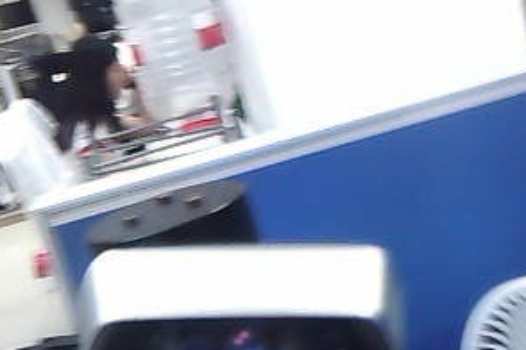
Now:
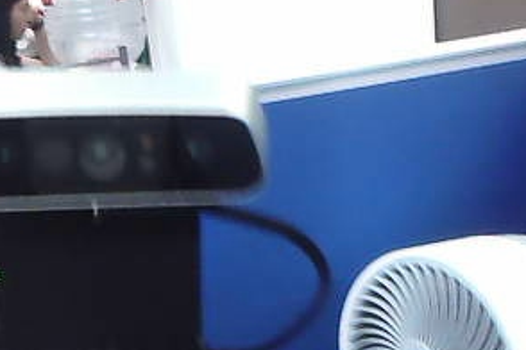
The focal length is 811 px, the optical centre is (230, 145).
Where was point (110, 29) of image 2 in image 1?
[200, 80]
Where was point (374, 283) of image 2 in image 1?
[493, 317]
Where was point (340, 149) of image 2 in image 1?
[440, 180]
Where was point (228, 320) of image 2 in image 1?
out of view
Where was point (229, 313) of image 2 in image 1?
out of view
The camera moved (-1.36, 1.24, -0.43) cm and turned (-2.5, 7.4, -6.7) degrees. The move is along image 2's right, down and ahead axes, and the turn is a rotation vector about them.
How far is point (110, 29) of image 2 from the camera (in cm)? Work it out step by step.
Match in image 1: (200, 80)
Lens distortion: small
With the camera's turn undone = (200, 80) rotated by (2.5, -7.4, 6.7) degrees = (104, 34)
Disparity in x = 104 - 110 = -6 px, too small to triangulate
Estimated depth ≈ 187.9 cm
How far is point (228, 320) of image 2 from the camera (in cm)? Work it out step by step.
Match in image 1: out of view, so can't triangulate
Estimated depth ≈ 77.5 cm
